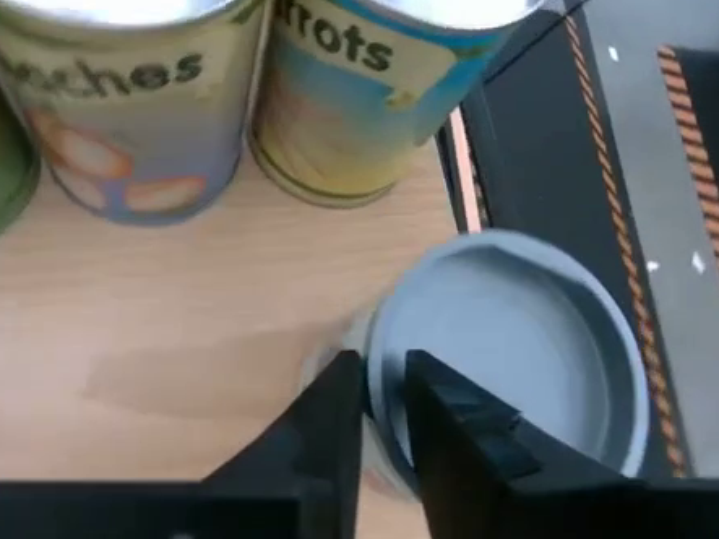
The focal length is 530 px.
> Range to the point at 701,54, in inches? Round it.
approximately 75in
> Quick one: depth of the point at 567,148, in inches? Round it.
approximately 60in
> From the camera, how far is the point at 171,254, in inches? Round it.
approximately 7in
> Find the distance between the point at 38,26 and the camera. Report lengths in inches. Round it.
approximately 4in
> Depth reading at the point at 297,153, in inches? Round it.
approximately 7in
> Which of these is closer to the viewer: the point at 132,164 or the point at 413,249?
the point at 132,164
